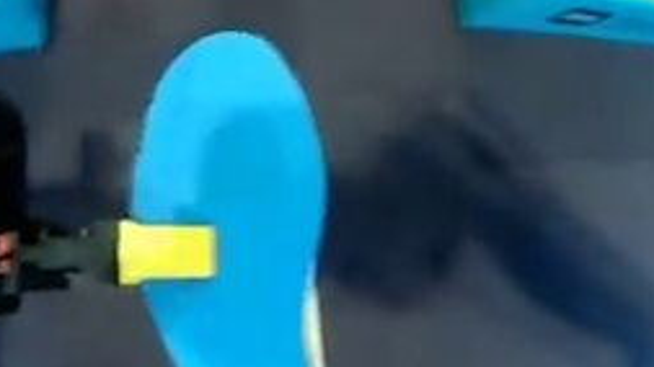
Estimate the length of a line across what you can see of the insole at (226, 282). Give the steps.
Physical size: about 7.5 cm
Edges: (144, 284), (315, 281)
Size in pixels = sqrt((315 - 144)^2 + (284 - 281)^2) = 171 px
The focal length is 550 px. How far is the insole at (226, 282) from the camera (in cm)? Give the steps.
Distance = focal length * physical size / size in pixels = 550 * 7.5 / 171 = 24.1 cm
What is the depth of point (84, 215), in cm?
48.8
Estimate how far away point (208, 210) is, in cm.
24.1
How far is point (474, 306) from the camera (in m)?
0.521
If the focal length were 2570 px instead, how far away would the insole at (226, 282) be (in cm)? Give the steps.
Distance = focal length * physical size / size in pixels = 2570 * 7.5 / 171 = 112.7 cm
